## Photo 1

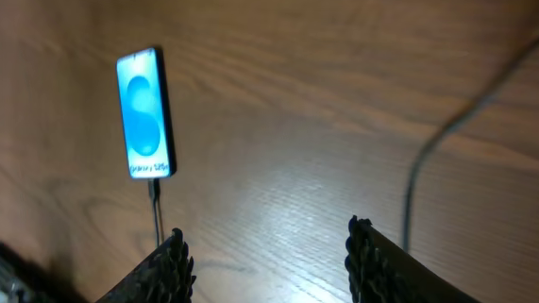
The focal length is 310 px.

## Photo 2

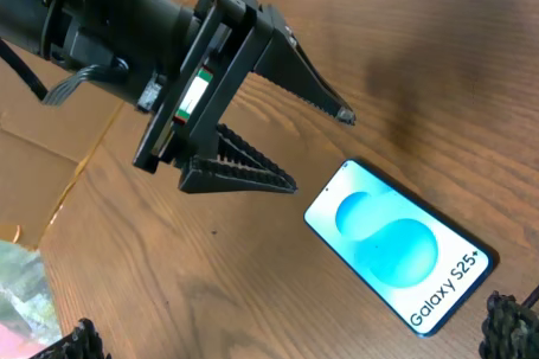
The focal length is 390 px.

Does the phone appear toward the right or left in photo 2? Right.
